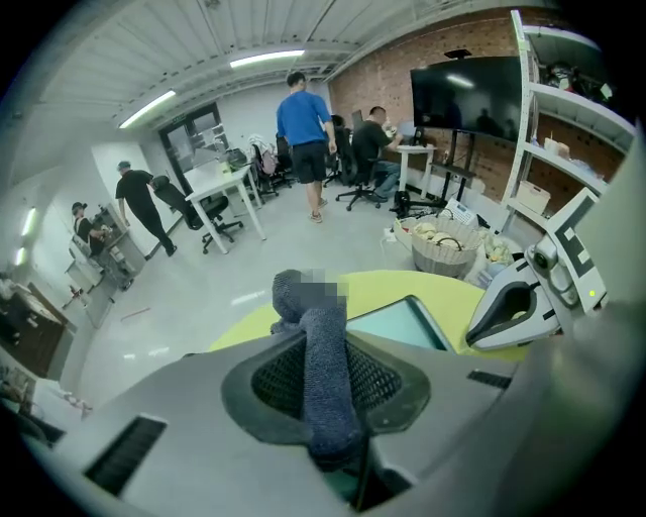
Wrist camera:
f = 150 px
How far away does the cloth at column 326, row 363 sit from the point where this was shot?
Roughly 0.08 m.
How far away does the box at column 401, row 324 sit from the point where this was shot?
Roughly 0.12 m.
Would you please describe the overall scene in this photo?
This is a wide, fisheye view of a bright indoor workspace with white walls, a brick wall and a pale, shiny floor. Several people are standing, walking or sitting around desks and office chairs. In the foreground, a dark fabric item rests on the gripper in front of a yellow-green surface.
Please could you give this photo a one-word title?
Workspace
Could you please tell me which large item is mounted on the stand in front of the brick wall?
A large black screen
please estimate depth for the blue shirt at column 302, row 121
Roughly 1.21 m.
